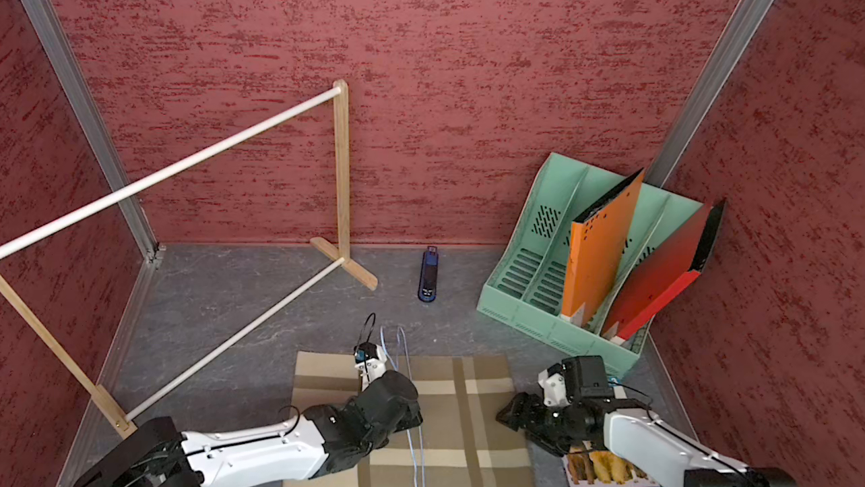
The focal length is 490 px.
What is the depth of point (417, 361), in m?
1.02
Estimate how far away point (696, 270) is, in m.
0.78
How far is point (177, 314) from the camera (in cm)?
109.7
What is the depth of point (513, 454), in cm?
88.9
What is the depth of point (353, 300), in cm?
113.4
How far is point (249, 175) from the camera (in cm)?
110.7
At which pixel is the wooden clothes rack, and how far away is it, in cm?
(343, 177), 99.2 cm
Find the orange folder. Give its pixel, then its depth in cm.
(596, 242), 86.2 cm
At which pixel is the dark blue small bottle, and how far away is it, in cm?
(430, 272), 117.2 cm
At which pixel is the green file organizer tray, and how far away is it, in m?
(526, 278), 1.166 m
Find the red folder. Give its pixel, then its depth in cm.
(680, 260), 78.9 cm
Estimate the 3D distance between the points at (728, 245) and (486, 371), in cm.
50.0
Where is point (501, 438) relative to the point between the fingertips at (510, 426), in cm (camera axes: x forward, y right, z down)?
-2.2, -2.4, 1.6
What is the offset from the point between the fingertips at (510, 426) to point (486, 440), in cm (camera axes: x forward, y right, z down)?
-0.7, -4.7, 2.3
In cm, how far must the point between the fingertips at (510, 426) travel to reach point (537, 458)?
7.1
